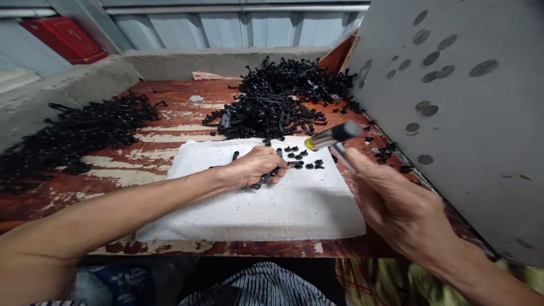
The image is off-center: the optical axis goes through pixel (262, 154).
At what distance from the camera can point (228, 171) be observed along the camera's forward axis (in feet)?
0.53

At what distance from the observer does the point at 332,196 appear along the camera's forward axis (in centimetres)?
22.6

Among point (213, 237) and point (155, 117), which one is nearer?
point (213, 237)

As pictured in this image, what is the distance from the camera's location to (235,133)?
1.089 ft

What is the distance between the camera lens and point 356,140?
13.64 inches

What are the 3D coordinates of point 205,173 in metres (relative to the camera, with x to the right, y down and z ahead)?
(-0.070, 0.031, 0.162)

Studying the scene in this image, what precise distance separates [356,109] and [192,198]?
553 millimetres

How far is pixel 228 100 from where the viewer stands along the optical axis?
495 millimetres

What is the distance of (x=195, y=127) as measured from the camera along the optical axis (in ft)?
1.29

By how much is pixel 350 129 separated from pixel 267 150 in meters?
0.13

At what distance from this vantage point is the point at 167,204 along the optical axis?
151mm

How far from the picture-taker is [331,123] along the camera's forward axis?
389 millimetres

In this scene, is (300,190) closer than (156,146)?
Yes

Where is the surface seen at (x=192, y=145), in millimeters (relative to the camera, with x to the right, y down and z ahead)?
(-170, -29, 320)

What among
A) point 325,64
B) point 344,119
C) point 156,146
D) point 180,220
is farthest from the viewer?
point 325,64

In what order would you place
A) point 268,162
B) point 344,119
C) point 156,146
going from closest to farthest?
point 268,162, point 156,146, point 344,119

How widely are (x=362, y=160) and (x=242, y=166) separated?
134mm

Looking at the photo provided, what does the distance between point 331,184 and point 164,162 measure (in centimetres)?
36.6

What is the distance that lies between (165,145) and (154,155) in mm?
39

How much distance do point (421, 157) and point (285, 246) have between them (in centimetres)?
34.8

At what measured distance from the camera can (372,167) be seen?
0.13 m

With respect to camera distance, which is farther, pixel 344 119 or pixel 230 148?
pixel 344 119

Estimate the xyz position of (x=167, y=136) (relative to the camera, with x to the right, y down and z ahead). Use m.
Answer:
(-0.267, -0.065, 0.370)
